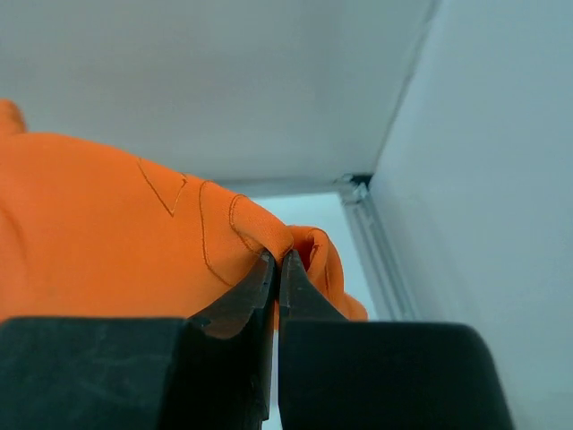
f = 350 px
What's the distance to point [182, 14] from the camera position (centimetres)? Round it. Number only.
44
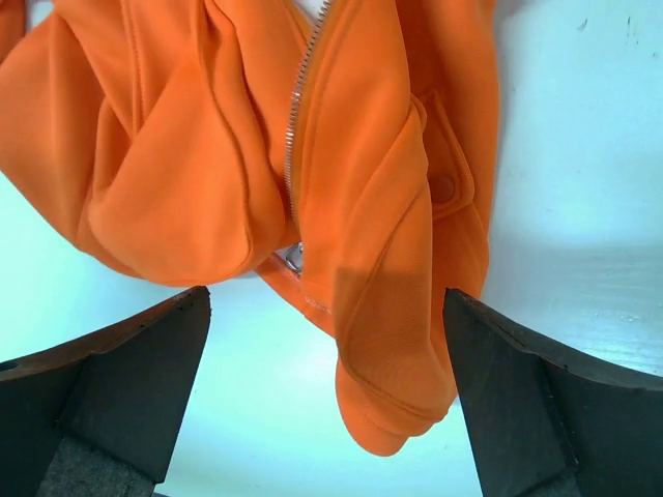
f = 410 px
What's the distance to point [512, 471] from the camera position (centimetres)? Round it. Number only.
9
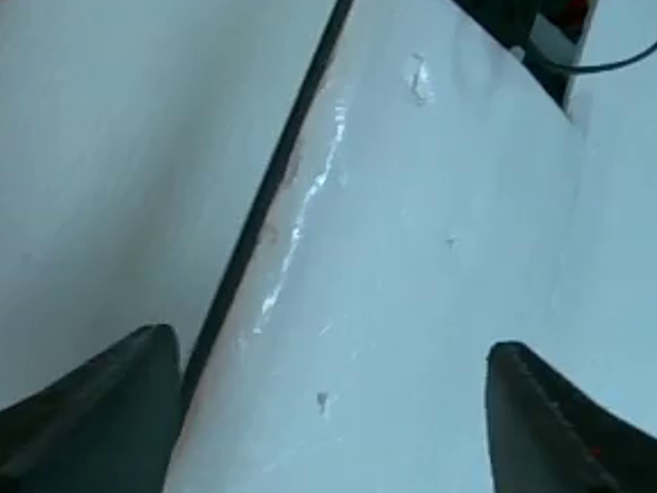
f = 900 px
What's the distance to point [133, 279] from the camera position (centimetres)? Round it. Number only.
28
